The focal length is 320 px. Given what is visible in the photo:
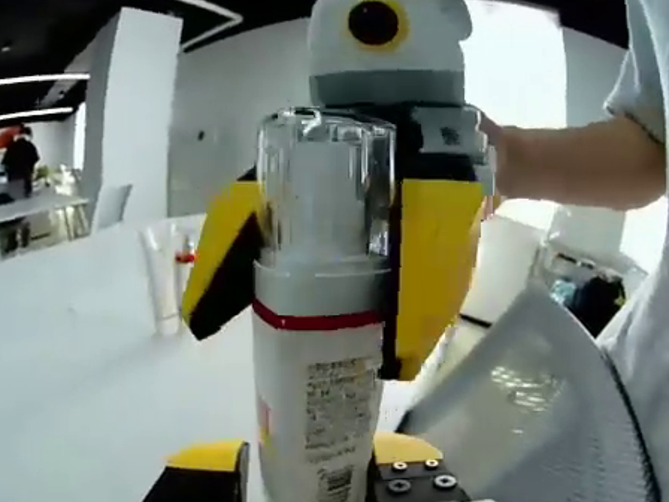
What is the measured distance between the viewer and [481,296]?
2.323 metres

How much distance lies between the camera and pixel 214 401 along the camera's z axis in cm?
32.5

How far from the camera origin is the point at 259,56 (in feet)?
9.048

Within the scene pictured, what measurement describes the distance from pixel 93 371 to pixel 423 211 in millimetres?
459

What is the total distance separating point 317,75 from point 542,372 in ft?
0.831

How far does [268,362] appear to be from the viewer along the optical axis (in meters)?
0.061

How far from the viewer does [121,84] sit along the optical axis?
2088 mm

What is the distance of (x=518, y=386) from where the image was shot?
21.1 centimetres

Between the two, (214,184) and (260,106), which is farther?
(214,184)

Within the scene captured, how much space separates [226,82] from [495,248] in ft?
10.020

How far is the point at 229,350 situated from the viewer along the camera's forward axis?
1.409 feet

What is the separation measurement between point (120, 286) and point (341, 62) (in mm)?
665

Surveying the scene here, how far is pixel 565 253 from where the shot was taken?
176.7 cm

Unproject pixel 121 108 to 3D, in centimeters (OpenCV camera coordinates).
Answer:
(-185.4, -137.1, 217.9)

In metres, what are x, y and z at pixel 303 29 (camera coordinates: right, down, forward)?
(-0.237, -2.180, 2.528)

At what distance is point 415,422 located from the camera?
1.028ft

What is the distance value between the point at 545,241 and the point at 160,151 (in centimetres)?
341.8

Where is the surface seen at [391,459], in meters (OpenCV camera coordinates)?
(0.018, 0.060, 0.077)

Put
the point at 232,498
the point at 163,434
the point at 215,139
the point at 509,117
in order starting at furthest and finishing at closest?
the point at 215,139 > the point at 509,117 > the point at 163,434 > the point at 232,498

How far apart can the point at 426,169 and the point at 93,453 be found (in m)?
0.368

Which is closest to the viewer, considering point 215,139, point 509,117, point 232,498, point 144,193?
point 232,498

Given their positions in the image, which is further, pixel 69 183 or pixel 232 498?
pixel 69 183

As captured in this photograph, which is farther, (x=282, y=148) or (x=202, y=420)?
(x=202, y=420)
